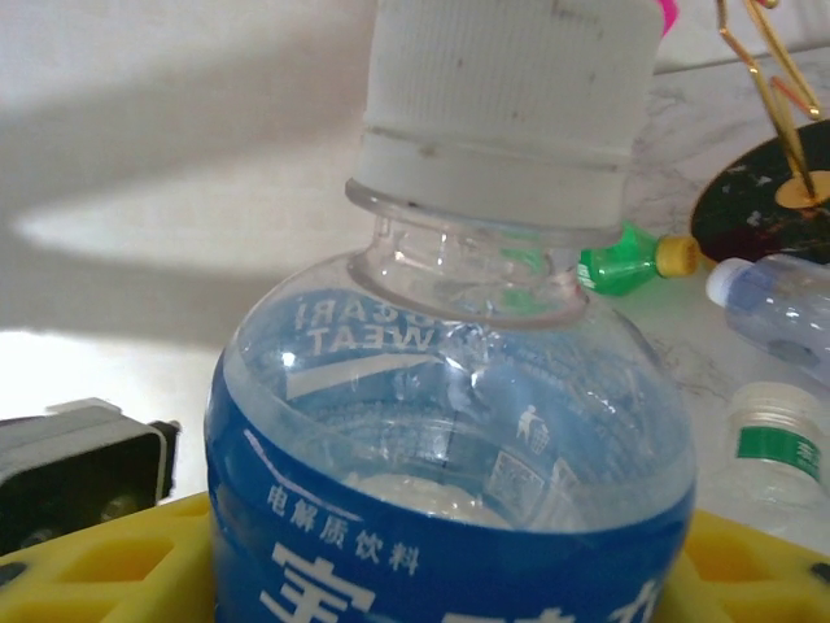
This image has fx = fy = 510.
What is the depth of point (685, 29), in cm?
55.7
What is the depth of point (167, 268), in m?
0.57
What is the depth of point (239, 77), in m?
0.55
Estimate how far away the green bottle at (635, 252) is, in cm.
38.9
